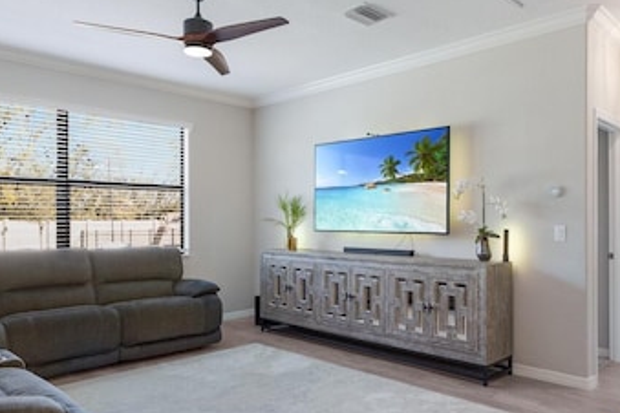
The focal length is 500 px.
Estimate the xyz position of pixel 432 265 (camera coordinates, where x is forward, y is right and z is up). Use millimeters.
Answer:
(4160, 1036, -507)

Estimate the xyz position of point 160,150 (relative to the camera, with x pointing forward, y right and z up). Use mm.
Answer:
(5996, -1728, 630)

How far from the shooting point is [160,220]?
6.00 m

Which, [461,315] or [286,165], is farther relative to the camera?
[286,165]

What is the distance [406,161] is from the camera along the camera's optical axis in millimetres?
4831

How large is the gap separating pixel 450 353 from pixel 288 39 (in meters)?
2.98

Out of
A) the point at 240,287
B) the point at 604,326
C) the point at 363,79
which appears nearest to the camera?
the point at 604,326

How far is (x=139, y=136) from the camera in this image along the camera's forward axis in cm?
584

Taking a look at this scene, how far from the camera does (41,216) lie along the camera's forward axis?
5.13m

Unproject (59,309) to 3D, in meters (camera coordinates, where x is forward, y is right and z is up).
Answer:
(4.44, -2.17, -0.91)

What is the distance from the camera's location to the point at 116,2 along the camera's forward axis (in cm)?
375

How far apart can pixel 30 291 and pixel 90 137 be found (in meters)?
1.75

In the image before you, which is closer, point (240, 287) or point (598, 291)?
point (598, 291)

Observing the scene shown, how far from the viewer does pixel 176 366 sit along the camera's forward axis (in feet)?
14.4

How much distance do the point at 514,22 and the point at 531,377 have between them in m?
2.87

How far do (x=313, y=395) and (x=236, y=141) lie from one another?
3.89 m

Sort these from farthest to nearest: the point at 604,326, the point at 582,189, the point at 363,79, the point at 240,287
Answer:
the point at 240,287
the point at 363,79
the point at 604,326
the point at 582,189

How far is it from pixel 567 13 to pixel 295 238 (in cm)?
363

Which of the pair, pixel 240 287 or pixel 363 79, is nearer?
pixel 363 79

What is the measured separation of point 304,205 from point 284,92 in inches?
55.9

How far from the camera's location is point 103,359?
4.39 meters

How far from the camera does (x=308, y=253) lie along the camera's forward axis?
5397mm

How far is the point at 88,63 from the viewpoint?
17.1 ft
